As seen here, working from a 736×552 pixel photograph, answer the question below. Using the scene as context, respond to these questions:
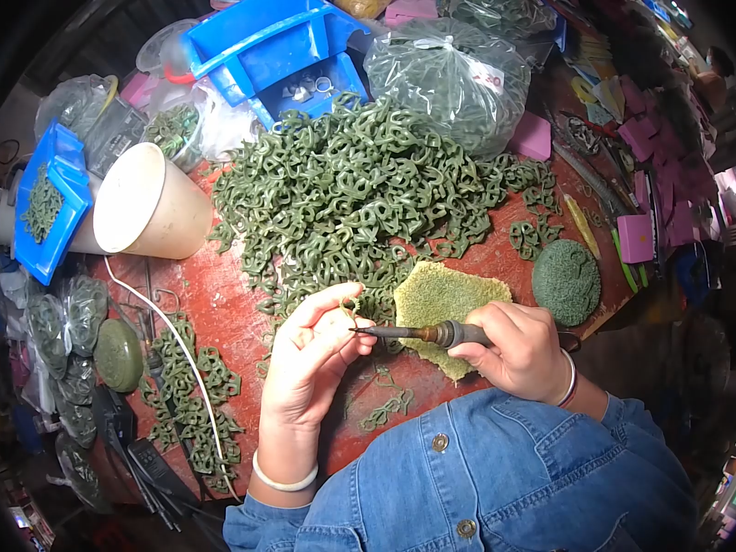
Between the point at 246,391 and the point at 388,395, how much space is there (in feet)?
0.541

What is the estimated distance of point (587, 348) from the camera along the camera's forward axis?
0.966 m

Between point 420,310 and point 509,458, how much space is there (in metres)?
0.153

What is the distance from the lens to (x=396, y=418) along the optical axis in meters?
0.284

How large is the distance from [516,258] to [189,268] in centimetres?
40.2

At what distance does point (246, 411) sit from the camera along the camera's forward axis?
287mm

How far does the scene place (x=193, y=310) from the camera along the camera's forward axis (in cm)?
30.3

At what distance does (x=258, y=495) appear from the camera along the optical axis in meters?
0.224

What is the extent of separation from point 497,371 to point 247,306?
0.879ft

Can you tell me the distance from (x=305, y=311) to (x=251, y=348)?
109mm

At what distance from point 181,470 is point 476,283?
47.3 centimetres

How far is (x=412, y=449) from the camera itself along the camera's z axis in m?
0.207

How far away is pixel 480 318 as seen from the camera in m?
0.215

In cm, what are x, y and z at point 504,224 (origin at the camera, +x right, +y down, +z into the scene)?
(16.3, -6.3, 30.7)

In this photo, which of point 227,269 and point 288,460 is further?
point 227,269

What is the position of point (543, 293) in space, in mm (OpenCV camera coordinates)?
(201, 17, 280)

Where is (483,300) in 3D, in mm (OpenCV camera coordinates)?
(112, 23, 258)

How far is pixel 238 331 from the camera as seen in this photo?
300 millimetres

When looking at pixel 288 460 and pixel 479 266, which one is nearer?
pixel 288 460

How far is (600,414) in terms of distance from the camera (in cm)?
21.6
